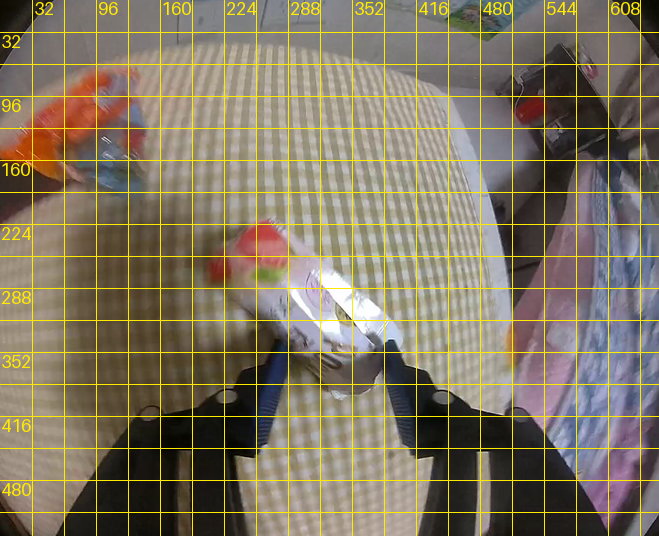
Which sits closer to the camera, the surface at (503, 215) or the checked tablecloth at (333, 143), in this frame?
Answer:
Closer: the checked tablecloth at (333, 143)
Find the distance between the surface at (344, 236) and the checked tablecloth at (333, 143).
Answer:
That's roughly 7.1 cm.
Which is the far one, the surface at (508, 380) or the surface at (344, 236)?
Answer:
The surface at (508, 380) is more distant.
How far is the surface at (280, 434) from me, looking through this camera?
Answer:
Maybe 12.7 cm.
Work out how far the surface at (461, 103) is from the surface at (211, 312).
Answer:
Best guess: 148.3 cm.
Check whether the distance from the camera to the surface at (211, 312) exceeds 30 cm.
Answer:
no
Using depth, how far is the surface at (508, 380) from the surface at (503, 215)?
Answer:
Around 82.5 cm, point to point.
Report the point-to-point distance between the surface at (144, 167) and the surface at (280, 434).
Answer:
Somewhere around 18.3 cm.
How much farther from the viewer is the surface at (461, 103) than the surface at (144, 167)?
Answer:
Approximately 92.7 cm.
